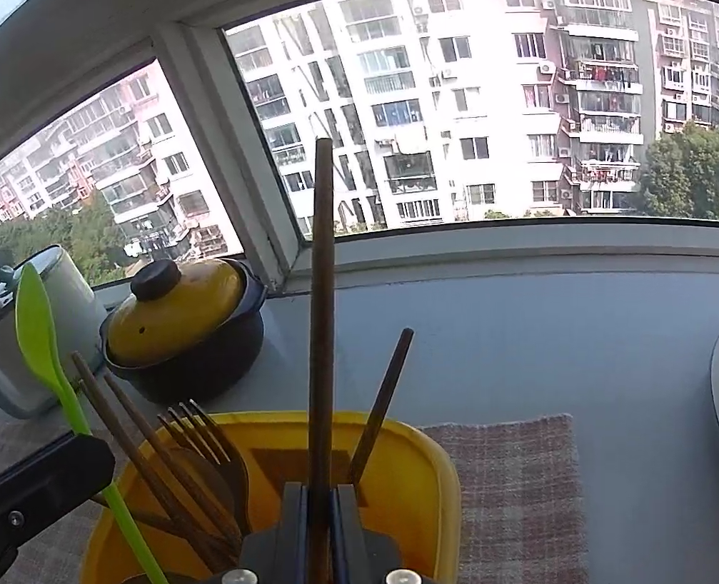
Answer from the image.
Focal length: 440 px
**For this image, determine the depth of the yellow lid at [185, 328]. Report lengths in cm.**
About 35.1 cm.

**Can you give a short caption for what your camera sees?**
A gripper works above a container of utensils on a white surface by a window, with apartment buildings outside.

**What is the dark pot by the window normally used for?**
Cooking food

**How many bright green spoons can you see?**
I can see one bright green spoon.

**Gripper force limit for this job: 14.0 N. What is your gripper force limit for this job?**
My gripper force limit for this job is 14.0 N.

